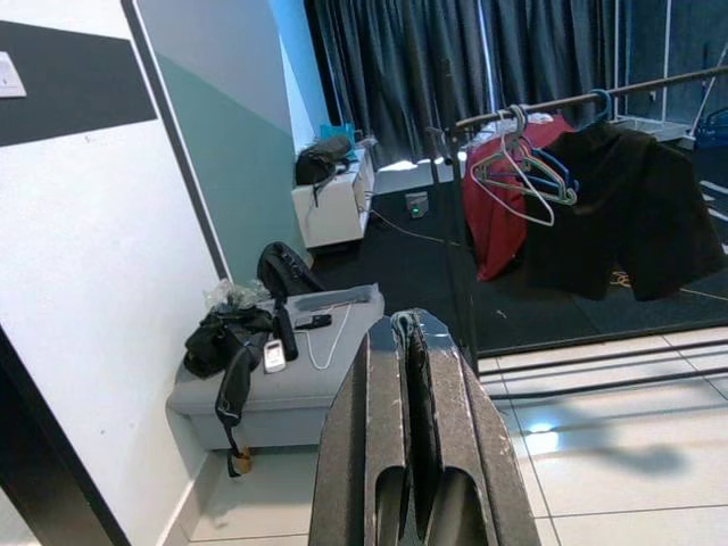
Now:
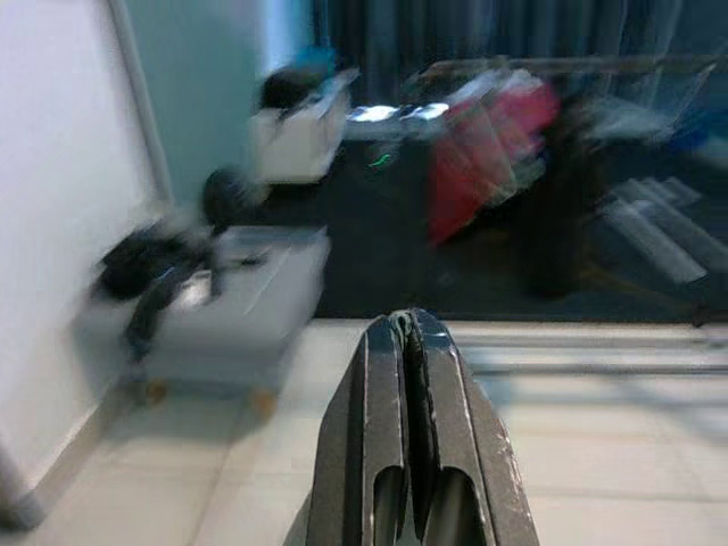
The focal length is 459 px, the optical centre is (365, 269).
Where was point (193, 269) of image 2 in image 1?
[265, 340]
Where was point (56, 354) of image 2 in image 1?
[155, 437]
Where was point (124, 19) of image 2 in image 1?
[179, 133]
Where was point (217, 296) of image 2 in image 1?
[291, 360]
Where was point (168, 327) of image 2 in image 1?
[253, 396]
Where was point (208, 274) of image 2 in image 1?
[278, 343]
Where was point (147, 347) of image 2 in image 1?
[235, 419]
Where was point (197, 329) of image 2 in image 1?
[279, 394]
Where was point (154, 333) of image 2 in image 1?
[239, 405]
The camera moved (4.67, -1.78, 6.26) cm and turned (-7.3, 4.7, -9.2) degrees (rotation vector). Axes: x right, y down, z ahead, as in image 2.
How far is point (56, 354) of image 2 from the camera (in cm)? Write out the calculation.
Same point in image 1: (155, 437)
Lens distortion: small
With the camera's turn undone = (155, 437) rotated by (7.3, -4.7, 9.2) degrees = (96, 341)
Parallax in x = 96 - 56 = 40 px
Pixels from centre = 96 - 365 = -269 px
Depth = (focal length * move right - pixels from centre * move ahead) / parallax = (459 * 4.67 - (-269) * 6.26) / 40 = (2143.53 - (-1683.94)) / 40 = 3827.47 / 40 = 95.7 cm
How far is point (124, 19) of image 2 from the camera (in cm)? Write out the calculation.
Same point in image 1: (179, 133)
Lens distortion: small
With the camera's turn undone = (179, 133) rotated by (7.3, -4.7, 9.2) degrees = (154, 26)
Parallax in x = 154 - 124 = 30 px
Pixels from centre = 154 - 365 = -211 px
Depth = (focal length * move right - pixels from centre * move ahead) / parallax = (459 * 4.67 - (-211) * 6.26) / 30 = (2143.53 - (-1320.86)) / 30 = 3464.39 / 30 = 115.5 cm
